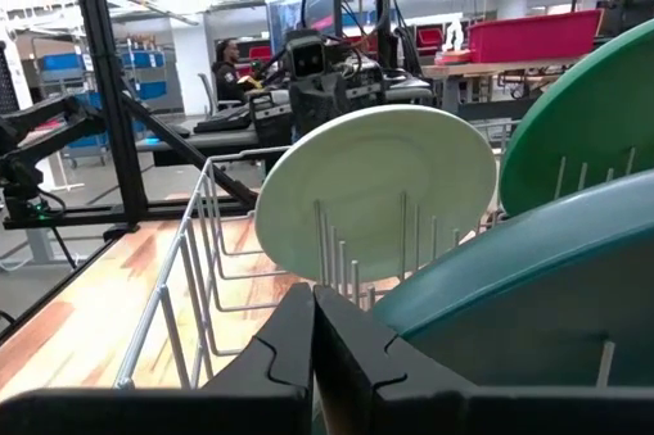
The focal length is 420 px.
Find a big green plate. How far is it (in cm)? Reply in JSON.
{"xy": [608, 110], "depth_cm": 41.2}
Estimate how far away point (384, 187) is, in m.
0.37
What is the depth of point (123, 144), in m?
0.75
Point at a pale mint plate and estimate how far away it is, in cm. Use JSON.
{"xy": [393, 149], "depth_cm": 34.2}
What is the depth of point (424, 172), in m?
0.36
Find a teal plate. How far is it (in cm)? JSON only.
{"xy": [550, 258], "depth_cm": 10.7}
